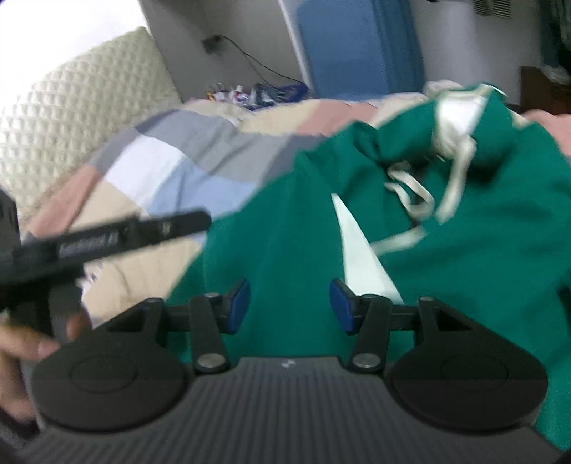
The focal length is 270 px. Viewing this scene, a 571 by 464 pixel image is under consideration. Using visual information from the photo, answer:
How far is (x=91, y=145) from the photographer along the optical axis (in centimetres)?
68.6

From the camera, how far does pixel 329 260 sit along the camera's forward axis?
25.7cm

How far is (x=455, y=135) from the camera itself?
0.279 meters

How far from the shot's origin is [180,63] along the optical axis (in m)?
0.999

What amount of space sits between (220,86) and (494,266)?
142.1 centimetres

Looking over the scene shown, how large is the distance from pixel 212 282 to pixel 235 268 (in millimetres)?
34

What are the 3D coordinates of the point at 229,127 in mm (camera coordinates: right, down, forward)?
(-176, -269, 710)

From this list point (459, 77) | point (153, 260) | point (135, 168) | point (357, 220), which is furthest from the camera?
point (459, 77)

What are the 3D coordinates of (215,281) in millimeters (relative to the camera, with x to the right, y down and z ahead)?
(-90, 71, 302)

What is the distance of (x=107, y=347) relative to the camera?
5.1cm

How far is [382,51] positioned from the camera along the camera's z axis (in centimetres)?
108.3

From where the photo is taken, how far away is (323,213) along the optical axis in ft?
0.996

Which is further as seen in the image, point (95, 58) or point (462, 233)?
point (95, 58)

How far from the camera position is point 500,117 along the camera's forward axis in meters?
0.228

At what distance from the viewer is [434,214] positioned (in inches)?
11.21

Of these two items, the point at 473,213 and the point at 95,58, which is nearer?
the point at 473,213

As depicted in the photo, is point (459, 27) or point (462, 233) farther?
point (459, 27)

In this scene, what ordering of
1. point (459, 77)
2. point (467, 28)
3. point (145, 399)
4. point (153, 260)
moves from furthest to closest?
1. point (459, 77)
2. point (467, 28)
3. point (153, 260)
4. point (145, 399)

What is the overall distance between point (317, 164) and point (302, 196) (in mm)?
84

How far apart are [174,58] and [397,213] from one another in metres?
1.191

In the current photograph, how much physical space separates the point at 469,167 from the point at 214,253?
342mm

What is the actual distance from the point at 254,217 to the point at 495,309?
301 mm

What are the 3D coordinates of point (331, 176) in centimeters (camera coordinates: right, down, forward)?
(5.7, -6.4, 36.2)
